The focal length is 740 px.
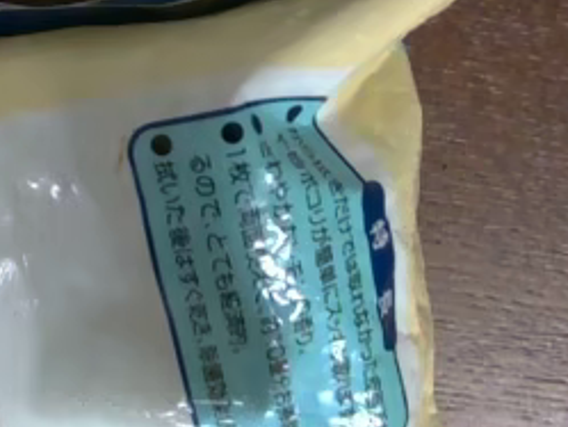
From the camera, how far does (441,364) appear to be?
16.7cm

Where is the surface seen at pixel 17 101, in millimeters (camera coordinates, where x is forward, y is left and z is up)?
(99, 37, 16)

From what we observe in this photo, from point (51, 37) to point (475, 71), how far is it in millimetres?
84

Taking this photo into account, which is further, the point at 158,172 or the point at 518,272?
the point at 518,272

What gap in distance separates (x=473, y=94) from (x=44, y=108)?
0.284 feet

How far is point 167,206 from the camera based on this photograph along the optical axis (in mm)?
104

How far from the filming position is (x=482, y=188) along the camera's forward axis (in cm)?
15.8

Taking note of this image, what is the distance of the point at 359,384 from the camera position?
0.117m

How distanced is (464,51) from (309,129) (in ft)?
0.188

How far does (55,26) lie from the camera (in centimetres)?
10.5

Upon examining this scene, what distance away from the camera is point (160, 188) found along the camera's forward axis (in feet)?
0.339

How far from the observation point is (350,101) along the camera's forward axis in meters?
0.108

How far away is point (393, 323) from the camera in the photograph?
116 millimetres

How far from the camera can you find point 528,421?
0.173 m

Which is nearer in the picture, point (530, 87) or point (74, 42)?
point (74, 42)

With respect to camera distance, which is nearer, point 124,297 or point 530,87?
point 124,297

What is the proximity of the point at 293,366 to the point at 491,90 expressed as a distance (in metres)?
0.071

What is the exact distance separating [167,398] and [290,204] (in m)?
0.036

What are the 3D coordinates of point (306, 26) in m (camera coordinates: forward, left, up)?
(0.102, -0.003, 0.025)

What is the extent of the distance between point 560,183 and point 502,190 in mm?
11

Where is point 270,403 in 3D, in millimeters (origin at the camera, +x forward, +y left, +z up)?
(116, 3, -29)
